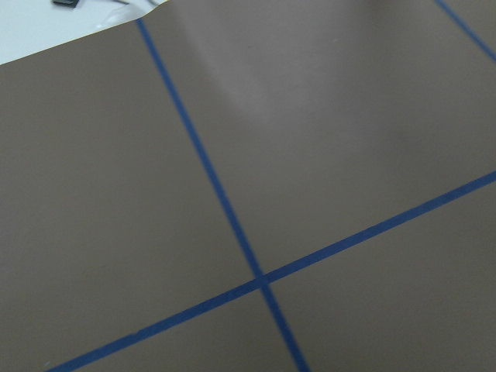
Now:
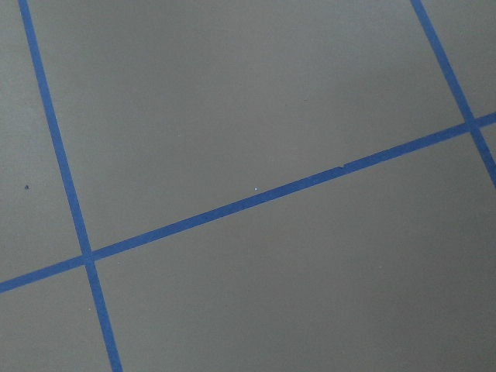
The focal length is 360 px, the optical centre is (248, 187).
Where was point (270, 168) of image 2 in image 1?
[62, 341]
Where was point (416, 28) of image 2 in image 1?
[211, 189]
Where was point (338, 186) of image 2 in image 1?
[129, 356]
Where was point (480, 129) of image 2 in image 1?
[270, 284]
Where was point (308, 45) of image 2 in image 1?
[111, 210]
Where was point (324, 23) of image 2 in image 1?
[128, 189]
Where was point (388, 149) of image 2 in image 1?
[181, 312]
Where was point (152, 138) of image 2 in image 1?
out of view
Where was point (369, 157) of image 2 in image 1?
[162, 322]
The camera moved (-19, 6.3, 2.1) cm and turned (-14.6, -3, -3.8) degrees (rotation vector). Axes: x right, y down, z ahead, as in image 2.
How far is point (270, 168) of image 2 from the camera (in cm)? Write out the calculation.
Same point in image 1: (62, 341)
Lens distortion: small
Corrected for the turn = (62, 341) rotated by (14.6, 3, 3.8) degrees = (91, 228)
Parallax in x = 91 - 270 = -179 px
Pixels from centre = 91 - 248 = -157 px
Depth = (focal length × move right - pixels from centre × move ahead) / parallax = (360 × (-19) - (-157) × 2.1) / (-179) = (-6840 - (-329.7)) / (-179) = -6510.3 / (-179) = 36.4 cm
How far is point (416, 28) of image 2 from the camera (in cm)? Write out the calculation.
Same point in image 1: (211, 189)
Lens distortion: small
Corrected for the turn = (211, 189) rotated by (14.6, 3, 3.8) degrees = (232, 94)
Parallax in x = 232 - 416 = -184 px
Pixels from centre = 232 - 248 = -16 px
Depth = (focal length × move right - pixels from centre × move ahead) / parallax = (360 × (-19) - (-16) × 2.1) / (-184) = (-6840 - (-33.6)) / (-184) = -6806.4 / (-184) = 37.0 cm
